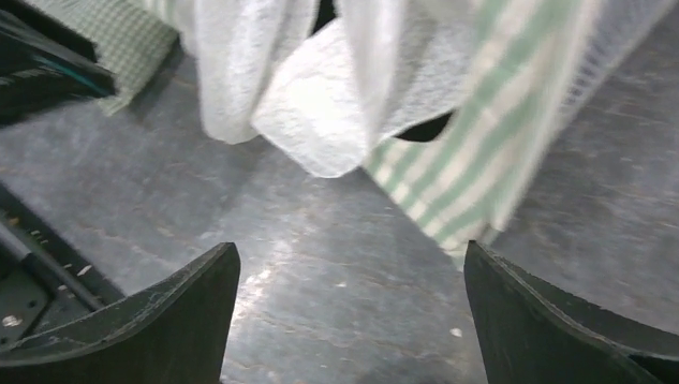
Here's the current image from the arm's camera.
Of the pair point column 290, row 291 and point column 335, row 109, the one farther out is point column 290, row 291.
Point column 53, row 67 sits 244 mm from the camera.
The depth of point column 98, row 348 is 72 mm.
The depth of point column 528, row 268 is 358 mm.
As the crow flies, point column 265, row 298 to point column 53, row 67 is 229 mm.
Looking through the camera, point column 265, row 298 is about 390 mm away.
